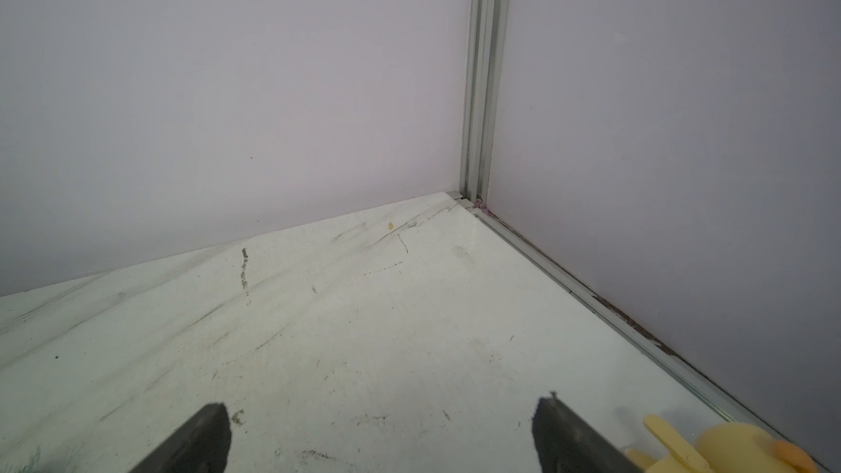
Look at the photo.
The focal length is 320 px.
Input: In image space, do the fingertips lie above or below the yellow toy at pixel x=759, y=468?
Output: above
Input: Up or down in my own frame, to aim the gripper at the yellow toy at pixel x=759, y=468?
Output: down
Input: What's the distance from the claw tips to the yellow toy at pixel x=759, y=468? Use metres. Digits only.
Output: 0.189
